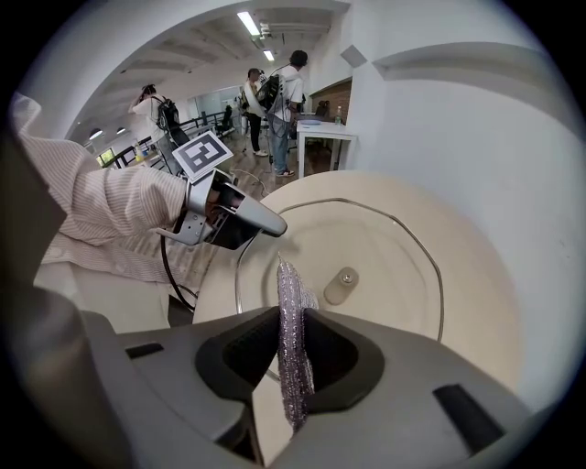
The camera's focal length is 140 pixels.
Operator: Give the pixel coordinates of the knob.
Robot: (342, 286)
